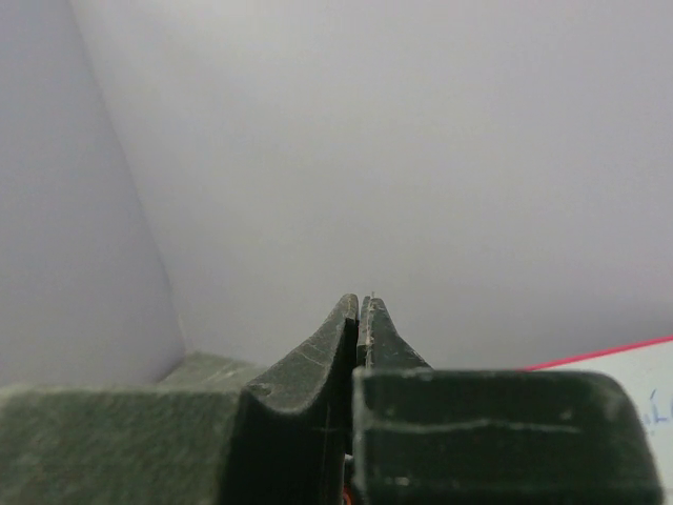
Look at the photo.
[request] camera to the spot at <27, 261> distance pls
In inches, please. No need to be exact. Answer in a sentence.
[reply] The spot at <27, 261> sits 31 inches from the camera.
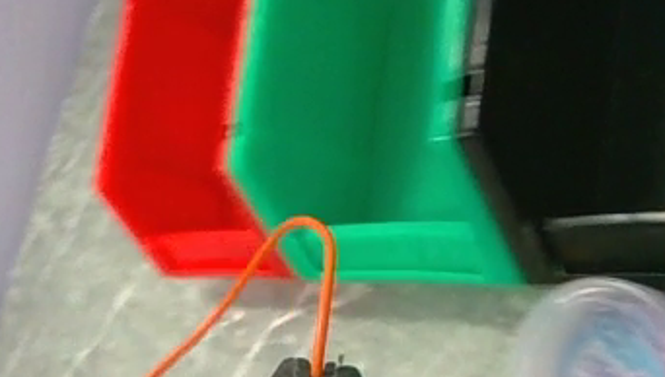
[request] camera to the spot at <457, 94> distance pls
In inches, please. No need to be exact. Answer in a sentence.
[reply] The spot at <457, 94> sits 11 inches from the camera.
